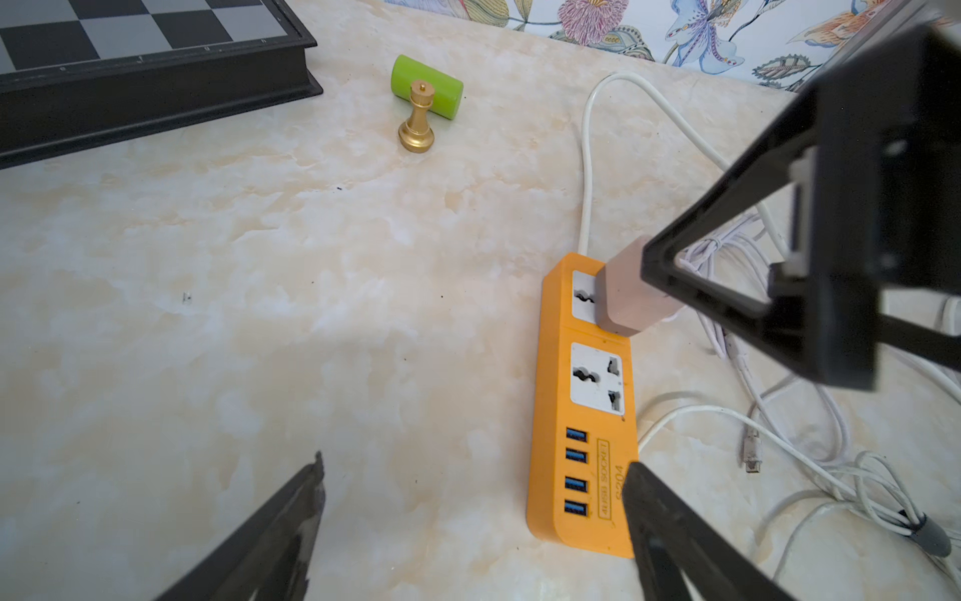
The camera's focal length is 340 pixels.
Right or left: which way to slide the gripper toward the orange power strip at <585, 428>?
right
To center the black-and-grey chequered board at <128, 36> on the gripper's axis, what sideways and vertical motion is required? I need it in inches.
left 8.5 in, up 5.0 in
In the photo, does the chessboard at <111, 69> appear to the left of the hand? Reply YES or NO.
YES
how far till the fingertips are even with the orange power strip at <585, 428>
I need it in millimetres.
65 mm
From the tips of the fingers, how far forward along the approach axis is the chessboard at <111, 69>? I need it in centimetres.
16.7 cm
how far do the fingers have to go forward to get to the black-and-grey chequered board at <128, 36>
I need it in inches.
7.5 in
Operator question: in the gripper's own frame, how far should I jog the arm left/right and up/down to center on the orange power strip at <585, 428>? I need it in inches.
right 2.3 in, down 2.0 in
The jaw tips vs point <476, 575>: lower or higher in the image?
higher
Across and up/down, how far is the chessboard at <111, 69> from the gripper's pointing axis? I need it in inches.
left 8.3 in, up 4.3 in
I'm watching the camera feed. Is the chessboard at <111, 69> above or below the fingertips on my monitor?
above
